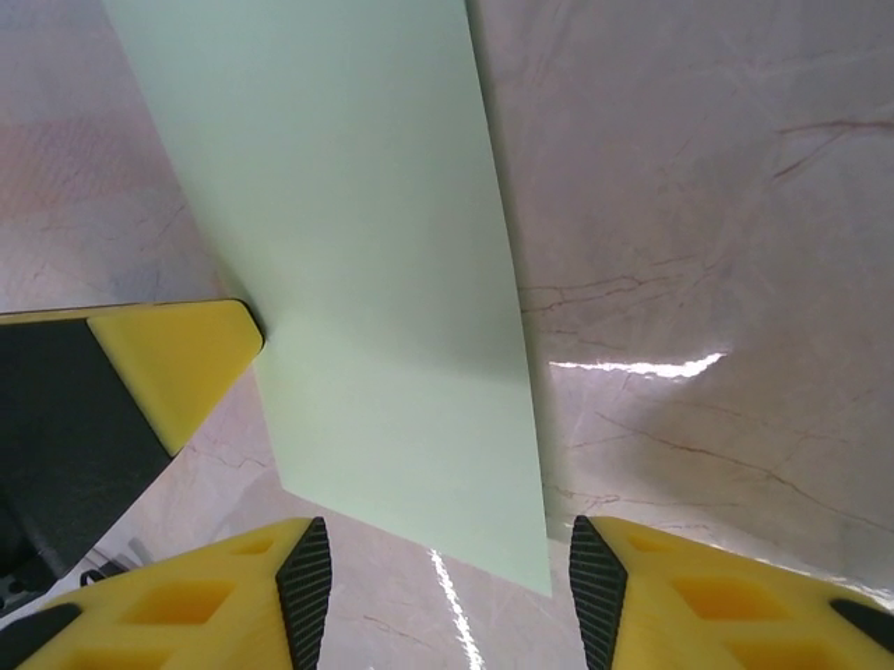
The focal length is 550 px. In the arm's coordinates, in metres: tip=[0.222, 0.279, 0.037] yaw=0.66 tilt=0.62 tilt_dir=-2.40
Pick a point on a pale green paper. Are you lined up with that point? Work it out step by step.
Pale green paper: at (321, 124)
Where the gripper would land if it went straight down: (527, 453)
Offset right in the image ≈ -0.048 m
Offset up in the image ≈ 0.061 m
Image right, in the arm's axes = (cos(yaw), sin(yaw)) = (cos(0.66), sin(0.66)) = (0.790, 0.613)
Image up, in the arm's axes = (-sin(yaw), cos(yaw)) = (-0.613, 0.790)
Move = offset right × image right + offset up × image up = -0.048 × (0.790, 0.613) + 0.061 × (-0.613, 0.790) = (-0.075, 0.019) m
Goal = tip + move = (0.222, 0.279) + (-0.075, 0.019) = (0.147, 0.298) m
Distance to move = √((-0.075)² + 0.019²) = 0.077 m
Lined up (within 0.02 m)? 0.077 ≥ 0.02, so no
